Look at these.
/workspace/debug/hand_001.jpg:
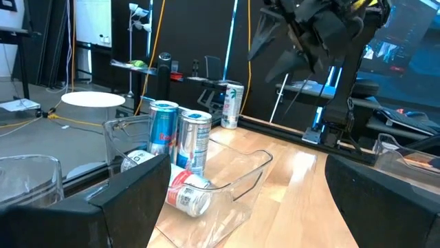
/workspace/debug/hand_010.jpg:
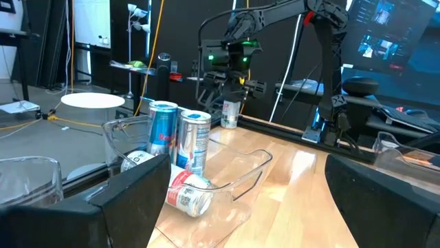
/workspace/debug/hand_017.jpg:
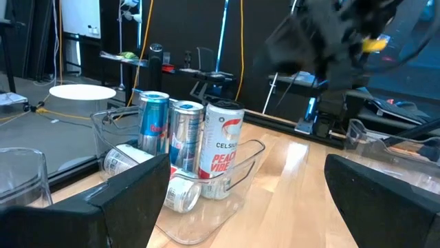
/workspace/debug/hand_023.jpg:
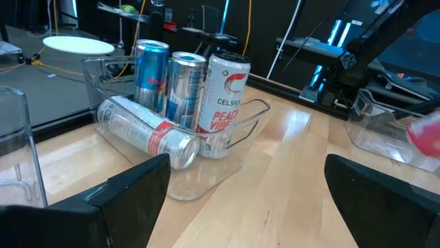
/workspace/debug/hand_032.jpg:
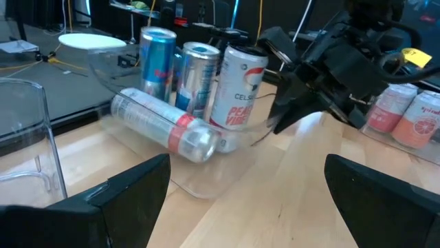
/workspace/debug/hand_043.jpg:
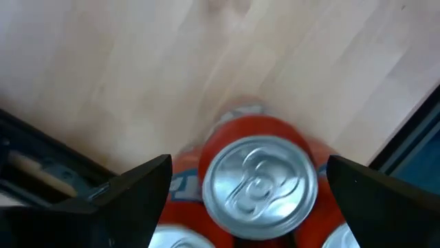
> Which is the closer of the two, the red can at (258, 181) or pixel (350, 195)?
Pixel (350, 195) is closest.
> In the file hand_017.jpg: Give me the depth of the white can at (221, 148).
I'd estimate 32.8 centimetres.
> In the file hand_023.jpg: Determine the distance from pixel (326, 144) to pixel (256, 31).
My estimate is 234.3 centimetres.
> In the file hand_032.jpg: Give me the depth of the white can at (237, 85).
29.6 centimetres from the camera.
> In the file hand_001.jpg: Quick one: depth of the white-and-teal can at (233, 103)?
Somewhere near 74.3 centimetres.
